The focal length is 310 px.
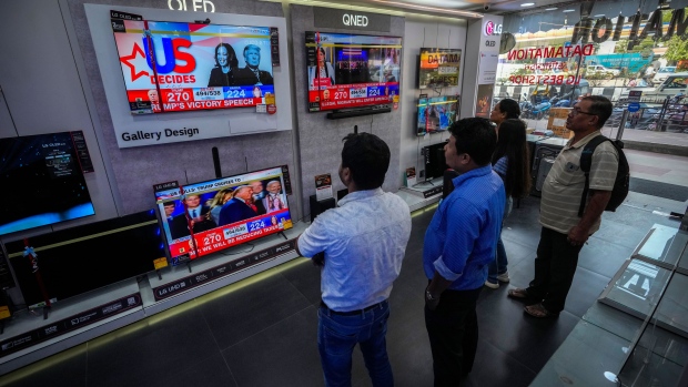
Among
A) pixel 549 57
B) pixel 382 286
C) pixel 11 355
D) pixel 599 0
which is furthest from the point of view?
pixel 549 57

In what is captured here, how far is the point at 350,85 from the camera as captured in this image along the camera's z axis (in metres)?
3.68

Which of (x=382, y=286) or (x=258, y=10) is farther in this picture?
(x=258, y=10)

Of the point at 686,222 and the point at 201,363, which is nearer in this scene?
the point at 201,363

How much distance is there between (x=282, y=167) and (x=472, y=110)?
3.64m

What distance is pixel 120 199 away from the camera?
2.70 m

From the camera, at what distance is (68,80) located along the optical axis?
2.32 meters

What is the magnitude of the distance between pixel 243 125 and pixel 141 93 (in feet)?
2.77

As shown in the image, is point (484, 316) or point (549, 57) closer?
point (484, 316)

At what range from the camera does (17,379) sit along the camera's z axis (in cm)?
212

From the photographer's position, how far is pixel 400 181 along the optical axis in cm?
488

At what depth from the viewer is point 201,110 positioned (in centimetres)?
277

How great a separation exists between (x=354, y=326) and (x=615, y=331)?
7.10 feet

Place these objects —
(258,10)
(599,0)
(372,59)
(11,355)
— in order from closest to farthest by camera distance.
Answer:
1. (11,355)
2. (258,10)
3. (372,59)
4. (599,0)

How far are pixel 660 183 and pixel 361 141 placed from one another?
22.2 ft

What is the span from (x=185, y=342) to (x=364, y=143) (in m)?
2.21

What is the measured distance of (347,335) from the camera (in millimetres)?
1381

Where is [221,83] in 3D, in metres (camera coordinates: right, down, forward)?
(-1.09, -0.98, 2.79)

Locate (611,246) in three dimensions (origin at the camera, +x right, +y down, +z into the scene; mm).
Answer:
(3035, 603, 3555)

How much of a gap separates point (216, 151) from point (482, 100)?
4.47 metres

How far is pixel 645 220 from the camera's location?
13.7 feet

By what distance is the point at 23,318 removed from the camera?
2.32 meters

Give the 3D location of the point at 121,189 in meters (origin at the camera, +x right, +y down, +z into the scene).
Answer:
(-1.88, -0.04, 2.65)
